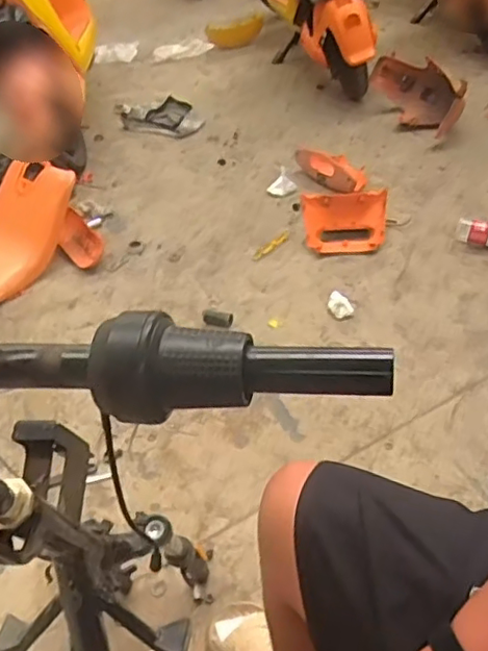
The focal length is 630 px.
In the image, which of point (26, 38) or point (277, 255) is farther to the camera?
point (26, 38)

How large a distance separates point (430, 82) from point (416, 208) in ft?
2.231

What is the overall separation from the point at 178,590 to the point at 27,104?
149.4 cm

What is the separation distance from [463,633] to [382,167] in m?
1.910

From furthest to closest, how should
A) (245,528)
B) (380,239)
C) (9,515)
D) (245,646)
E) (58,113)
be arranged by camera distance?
(58,113) > (380,239) > (245,528) > (245,646) > (9,515)

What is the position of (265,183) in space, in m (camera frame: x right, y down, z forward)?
(0.080, -0.479, 2.135)

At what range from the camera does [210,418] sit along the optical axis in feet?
4.482

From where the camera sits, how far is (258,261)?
1.820 metres

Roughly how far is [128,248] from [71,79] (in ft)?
2.505

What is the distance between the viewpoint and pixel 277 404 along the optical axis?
53.18 inches

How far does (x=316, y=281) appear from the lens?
1.690m

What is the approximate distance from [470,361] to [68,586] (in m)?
1.013

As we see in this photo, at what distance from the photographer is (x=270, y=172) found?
2166mm

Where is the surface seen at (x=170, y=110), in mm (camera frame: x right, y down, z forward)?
(-284, -846, 2523)

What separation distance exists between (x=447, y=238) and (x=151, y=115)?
133.5 cm

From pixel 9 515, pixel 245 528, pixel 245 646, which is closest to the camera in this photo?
pixel 9 515

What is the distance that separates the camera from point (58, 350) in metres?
0.300

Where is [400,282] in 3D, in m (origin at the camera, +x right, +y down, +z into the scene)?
(0.410, -0.112, 1.613)

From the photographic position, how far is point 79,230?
1.930m

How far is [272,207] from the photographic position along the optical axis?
2.053 meters

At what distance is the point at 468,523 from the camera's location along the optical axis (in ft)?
1.784

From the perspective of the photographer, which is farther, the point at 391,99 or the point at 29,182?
the point at 391,99
